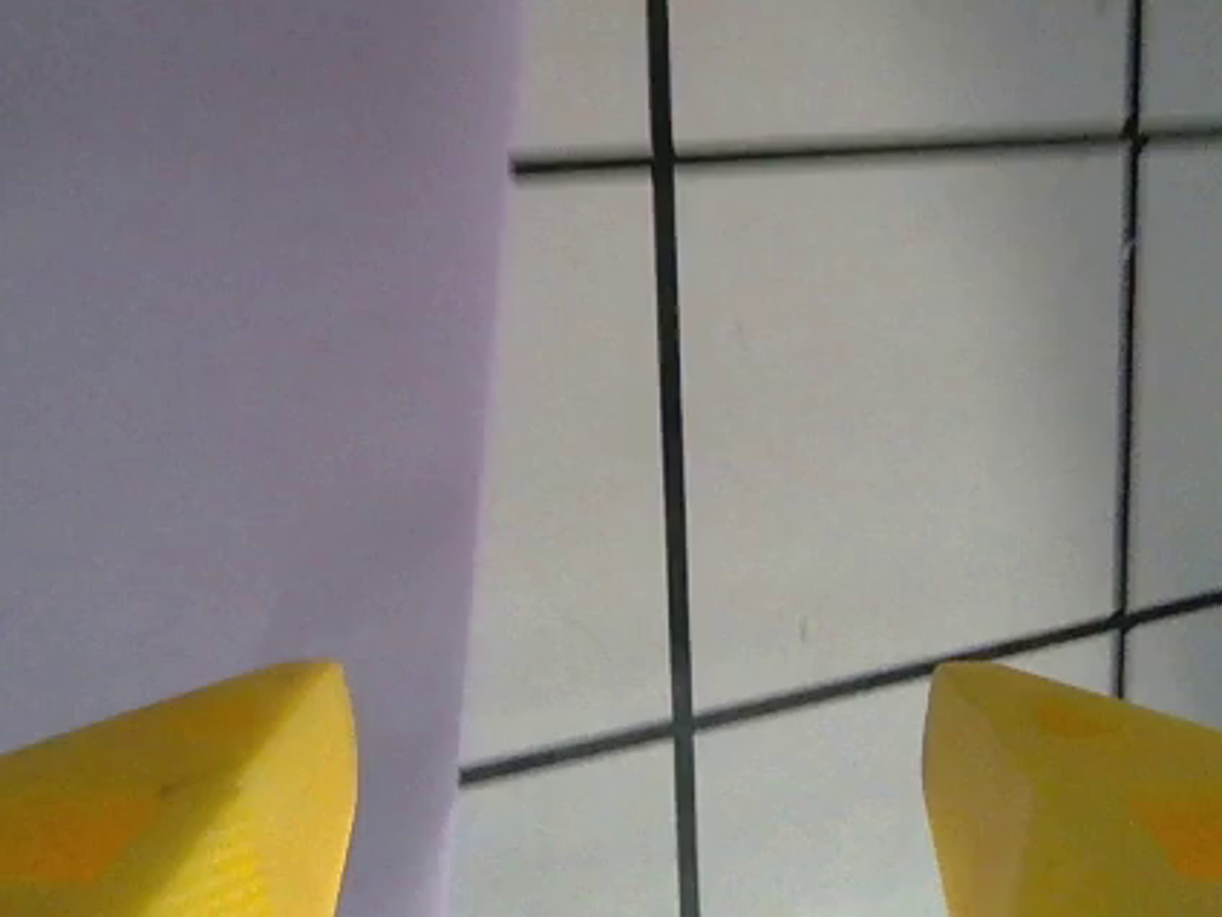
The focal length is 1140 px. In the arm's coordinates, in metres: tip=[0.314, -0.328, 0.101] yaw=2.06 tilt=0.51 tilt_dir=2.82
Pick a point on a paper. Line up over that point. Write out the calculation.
Paper: pixel (134, 180)
Going straight down, the gripper lands at: (408, 451)
Gap right in the picture ≈ -0.038 m
Gap up in the picture ≈ 0.043 m
Picture right, in the arm's axes = (cos(yaw), sin(yaw)) = (cos(2.06), sin(2.06)) = (-0.470, 0.883)
Picture up, in the arm's axes = (-sin(yaw), cos(yaw)) = (-0.883, -0.470)
Move = gap right * picture right + gap up * picture up = -0.038 * (-0.470, 0.883) + 0.043 * (-0.883, -0.470) = (-0.020, -0.054) m
Goal = tip + move = (0.314, -0.328) + (-0.020, -0.054) = (0.294, -0.382) m
Length of the move = sqrt((-0.020)^2 + (-0.054)^2) = 0.058 m
Lined up before the move (within 0.02 m)? 0.058 >= 0.02, so no
